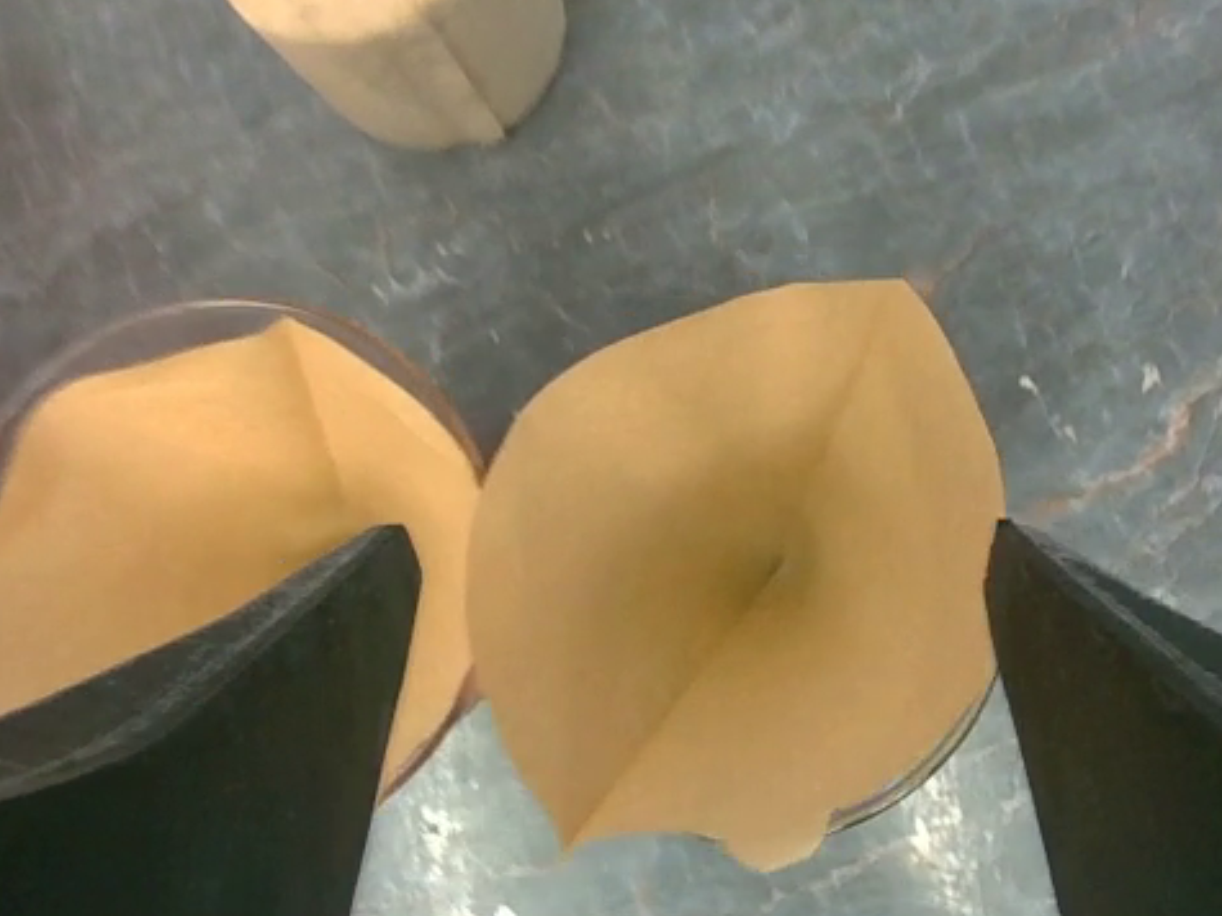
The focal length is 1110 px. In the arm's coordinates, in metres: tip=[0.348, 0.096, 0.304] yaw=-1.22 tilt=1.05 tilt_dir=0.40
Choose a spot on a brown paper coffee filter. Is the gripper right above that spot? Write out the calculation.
Brown paper coffee filter: pixel (744, 490)
Going straight down, the gripper lands at: (743, 579)
Gap right in the image: about 0.001 m
Gap up in the image: about 0.021 m
Image right, in the arm's axes = (cos(yaw), sin(yaw)) = (cos(-1.22), sin(-1.22)) = (0.344, -0.939)
Image up, in the arm's axes = (-sin(yaw), cos(yaw)) = (0.939, 0.344)
Move = gap right * image right + gap up * image up = 0.001 * (0.344, -0.939) + 0.021 * (0.939, 0.344) = (0.020, 0.006) m
Target = tip + move = (0.348, 0.096) + (0.020, 0.006) = (0.368, 0.102) m
Length of the move = sqrt(0.020^2 + 0.006^2) = 0.021 m
Lined up (within 0.02 m)? 0.021 >= 0.02, so no
